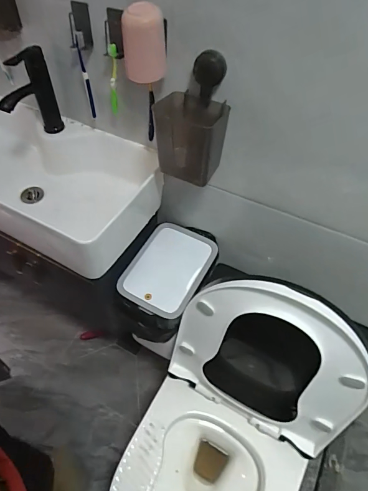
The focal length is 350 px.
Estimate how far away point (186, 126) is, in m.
0.60
